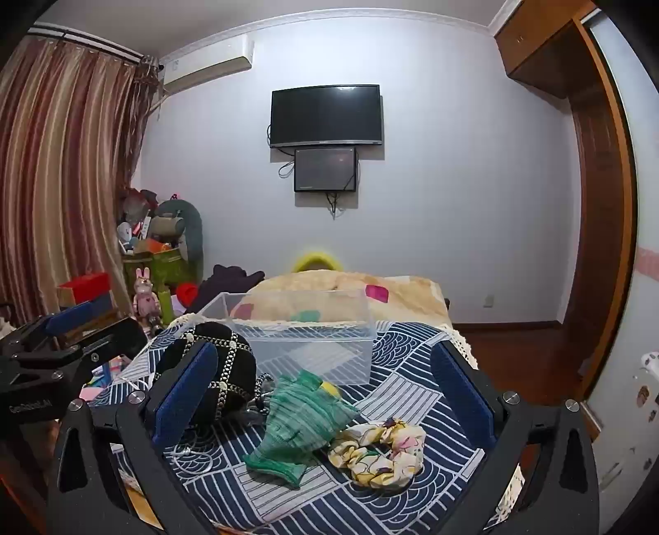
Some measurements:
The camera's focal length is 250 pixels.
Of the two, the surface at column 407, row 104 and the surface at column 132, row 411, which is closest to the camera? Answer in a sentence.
Measured from the camera, the closer of the surface at column 407, row 104 and the surface at column 132, row 411 is the surface at column 132, row 411.
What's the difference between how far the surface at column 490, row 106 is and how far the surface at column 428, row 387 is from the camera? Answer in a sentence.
The depth of the surface at column 490, row 106 exceeds that of the surface at column 428, row 387 by 0.96 metres.
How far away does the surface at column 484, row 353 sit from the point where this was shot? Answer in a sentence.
Measured from the camera, the surface at column 484, row 353 is 1.41 metres away.
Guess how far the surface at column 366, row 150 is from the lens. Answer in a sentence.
Along the camera's viewing axis, the surface at column 366, row 150 is 1.47 metres out.
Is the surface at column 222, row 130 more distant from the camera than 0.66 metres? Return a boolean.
true
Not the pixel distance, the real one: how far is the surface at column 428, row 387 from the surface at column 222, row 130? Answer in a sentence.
A string stretched from the surface at column 428, row 387 to the surface at column 222, row 130 would measure 1.97 metres.
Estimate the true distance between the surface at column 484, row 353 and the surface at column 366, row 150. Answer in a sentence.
The surface at column 484, row 353 and the surface at column 366, row 150 are 1.55 metres apart.
